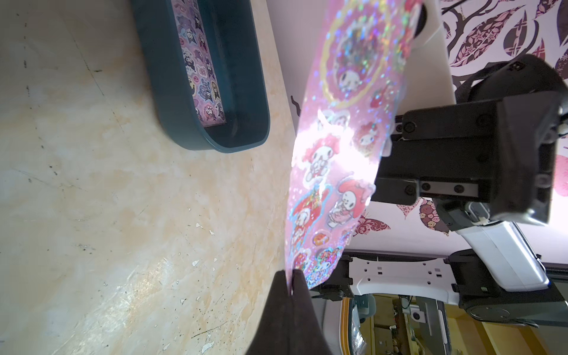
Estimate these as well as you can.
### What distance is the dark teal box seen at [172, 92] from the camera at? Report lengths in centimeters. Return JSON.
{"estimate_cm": 19.5}

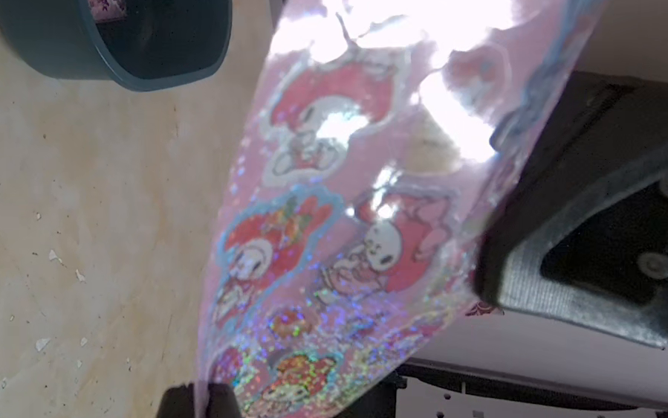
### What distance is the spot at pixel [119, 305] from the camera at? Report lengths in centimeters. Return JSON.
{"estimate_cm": 31.6}

